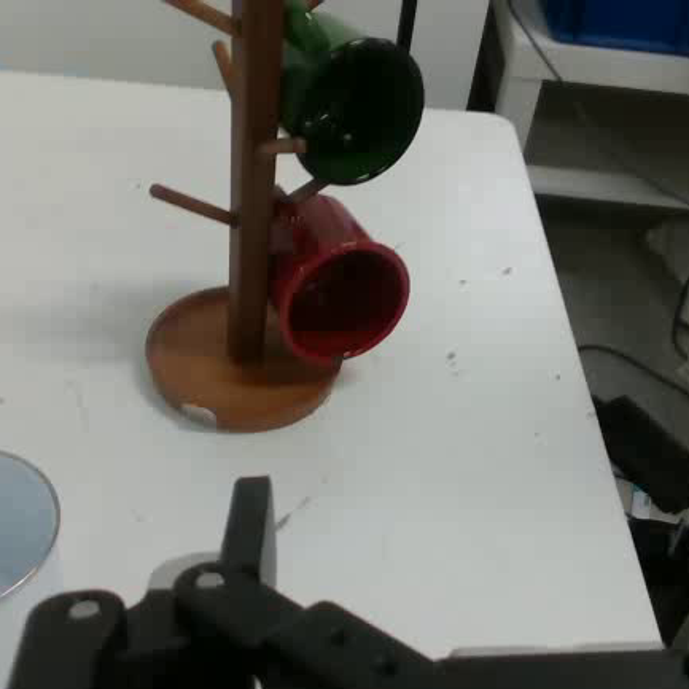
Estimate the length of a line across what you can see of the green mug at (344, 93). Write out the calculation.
Physical size: about 9.1 cm
Edges: (283, 90), (424, 97)
Apparent size = sqrt((424 - 283)^2 + (97 - 90)^2) = 141 px
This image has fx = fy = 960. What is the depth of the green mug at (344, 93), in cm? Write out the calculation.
Depth = focal length * physical size / apparent size = 960 * 9.1 / 141 = 62.0 cm
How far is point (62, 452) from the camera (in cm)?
65.7
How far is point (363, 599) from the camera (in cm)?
59.5
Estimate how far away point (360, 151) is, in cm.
62.9
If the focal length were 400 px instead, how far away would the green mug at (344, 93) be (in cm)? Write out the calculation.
Depth = focal length * physical size / apparent size = 400 * 9.1 / 141 = 25.8 cm
